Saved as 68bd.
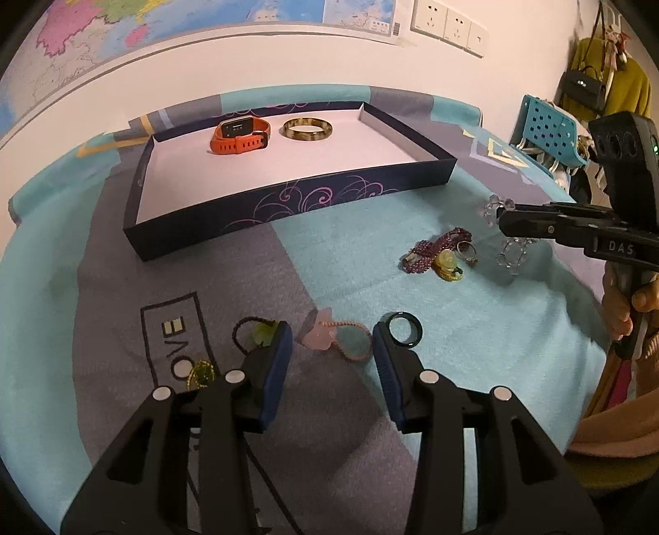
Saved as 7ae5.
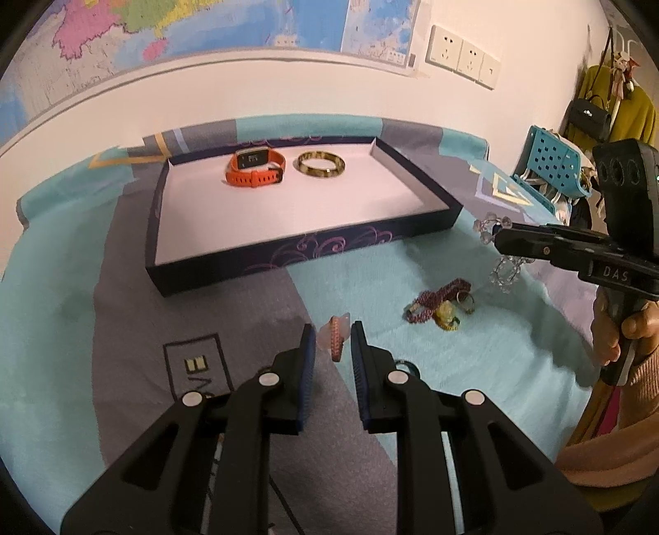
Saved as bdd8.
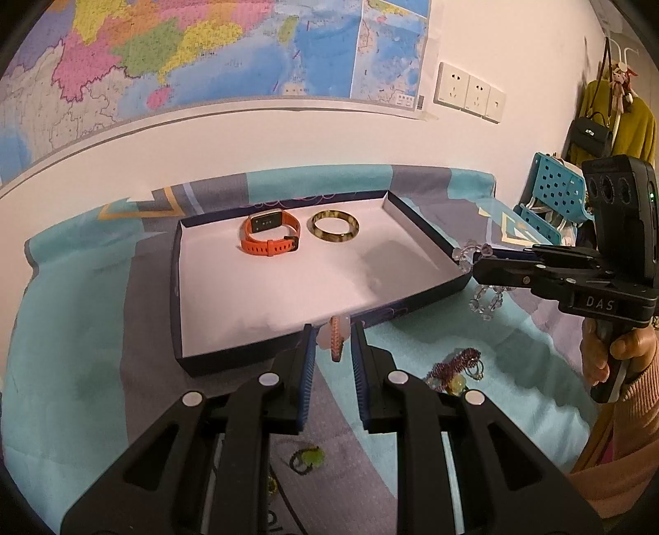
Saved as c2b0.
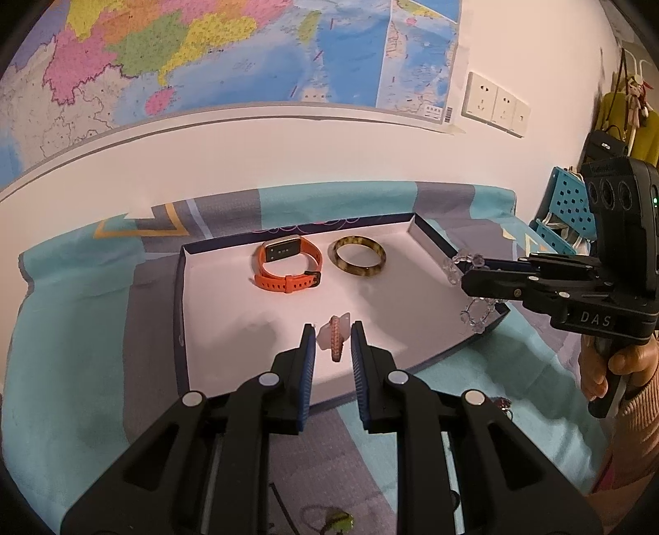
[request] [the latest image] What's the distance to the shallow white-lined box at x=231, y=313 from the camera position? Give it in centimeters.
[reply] 21.5 cm
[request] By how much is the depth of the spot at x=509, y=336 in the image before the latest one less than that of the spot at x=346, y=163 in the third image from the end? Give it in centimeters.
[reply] 10.8 cm
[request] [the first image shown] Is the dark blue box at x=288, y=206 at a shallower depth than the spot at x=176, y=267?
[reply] No
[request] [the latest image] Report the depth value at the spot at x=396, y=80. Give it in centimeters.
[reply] 27.9 cm
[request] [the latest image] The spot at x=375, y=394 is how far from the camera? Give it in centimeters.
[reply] 7.4 cm
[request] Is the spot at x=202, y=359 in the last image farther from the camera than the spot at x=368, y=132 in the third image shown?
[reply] No
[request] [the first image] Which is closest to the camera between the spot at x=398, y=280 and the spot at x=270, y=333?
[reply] The spot at x=270, y=333
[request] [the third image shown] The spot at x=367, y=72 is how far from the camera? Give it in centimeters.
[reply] 30.9 cm
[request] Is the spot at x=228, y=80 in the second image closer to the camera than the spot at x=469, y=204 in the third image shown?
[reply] Yes
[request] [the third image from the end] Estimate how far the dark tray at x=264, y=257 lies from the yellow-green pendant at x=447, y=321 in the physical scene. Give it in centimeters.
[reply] 14.5 cm
